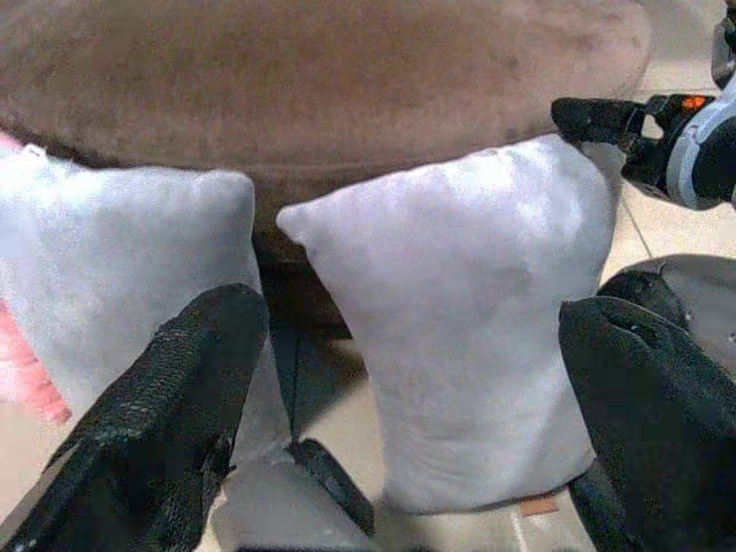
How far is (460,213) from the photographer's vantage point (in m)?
0.353

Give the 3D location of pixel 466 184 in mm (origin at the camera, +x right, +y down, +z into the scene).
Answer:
(71, -69, 357)

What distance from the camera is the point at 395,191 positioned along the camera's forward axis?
1.189ft

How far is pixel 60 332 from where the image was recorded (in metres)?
0.364

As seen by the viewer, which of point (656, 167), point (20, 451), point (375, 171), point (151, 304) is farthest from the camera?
point (20, 451)

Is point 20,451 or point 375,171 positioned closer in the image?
point 375,171

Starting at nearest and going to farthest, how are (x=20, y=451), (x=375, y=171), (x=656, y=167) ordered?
(x=656, y=167), (x=375, y=171), (x=20, y=451)

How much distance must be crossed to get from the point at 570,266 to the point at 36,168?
403 mm

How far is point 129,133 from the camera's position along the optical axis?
15.04 inches

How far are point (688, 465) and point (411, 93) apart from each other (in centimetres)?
36.5

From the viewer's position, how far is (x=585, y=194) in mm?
363

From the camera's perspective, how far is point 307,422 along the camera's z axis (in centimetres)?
61.1

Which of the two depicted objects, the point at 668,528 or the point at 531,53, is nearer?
the point at 668,528

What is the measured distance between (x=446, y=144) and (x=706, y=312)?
9.14 inches

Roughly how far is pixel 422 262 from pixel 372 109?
5.16 inches

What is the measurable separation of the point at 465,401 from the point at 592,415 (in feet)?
1.095

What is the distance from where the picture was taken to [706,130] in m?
0.268

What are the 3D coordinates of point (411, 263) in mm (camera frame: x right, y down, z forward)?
(30, -9, 361)

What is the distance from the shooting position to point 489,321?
380mm

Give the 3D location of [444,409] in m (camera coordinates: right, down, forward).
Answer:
(0.063, 0.118, 0.413)

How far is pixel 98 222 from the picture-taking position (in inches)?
12.41

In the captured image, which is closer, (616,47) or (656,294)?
(656,294)
